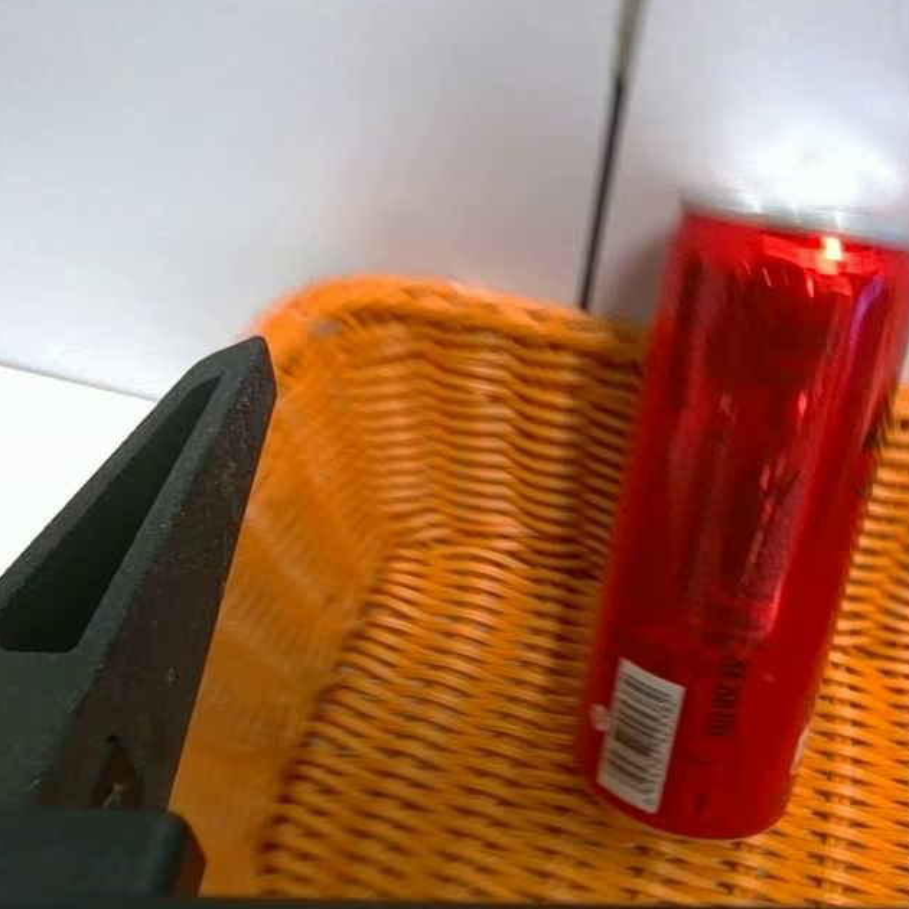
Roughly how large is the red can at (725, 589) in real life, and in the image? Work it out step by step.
True size ≈ 14.6 cm
Edges: (673, 831), (807, 212)
Size in pixels = sqrt((807 - 673)^2 + (831 - 212)^2) = 633 px
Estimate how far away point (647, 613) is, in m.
0.218
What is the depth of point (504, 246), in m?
0.269
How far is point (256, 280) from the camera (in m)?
0.300
